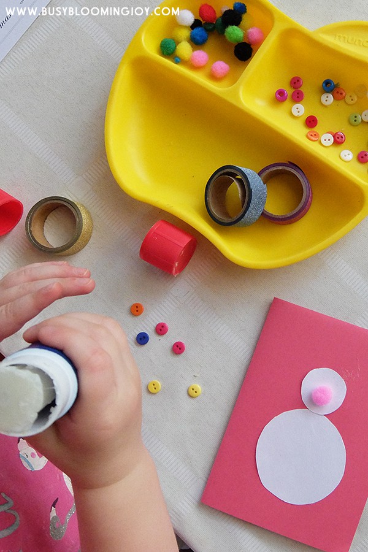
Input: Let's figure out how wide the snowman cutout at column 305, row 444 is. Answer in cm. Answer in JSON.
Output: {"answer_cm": 5.9}
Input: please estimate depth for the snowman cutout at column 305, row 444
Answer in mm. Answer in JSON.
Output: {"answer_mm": 535}
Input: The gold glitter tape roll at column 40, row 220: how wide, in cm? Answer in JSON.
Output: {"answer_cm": 4.0}
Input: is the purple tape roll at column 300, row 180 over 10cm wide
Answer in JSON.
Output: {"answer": false}
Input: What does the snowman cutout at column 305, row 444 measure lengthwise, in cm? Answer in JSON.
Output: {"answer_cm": 9.4}
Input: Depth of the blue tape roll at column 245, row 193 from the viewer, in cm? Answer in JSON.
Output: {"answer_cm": 52.6}
